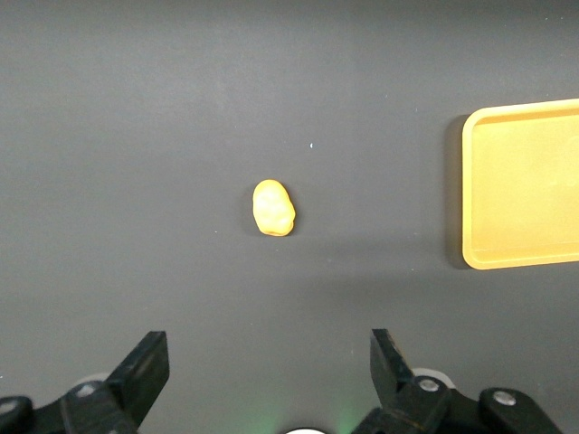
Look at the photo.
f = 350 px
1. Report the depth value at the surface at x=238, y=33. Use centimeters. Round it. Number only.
55
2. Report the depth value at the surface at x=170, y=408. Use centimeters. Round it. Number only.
69
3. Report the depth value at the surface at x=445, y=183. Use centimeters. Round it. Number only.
59
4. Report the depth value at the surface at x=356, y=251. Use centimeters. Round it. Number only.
62
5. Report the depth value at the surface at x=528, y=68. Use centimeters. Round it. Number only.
55
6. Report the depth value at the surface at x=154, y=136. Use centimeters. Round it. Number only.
58
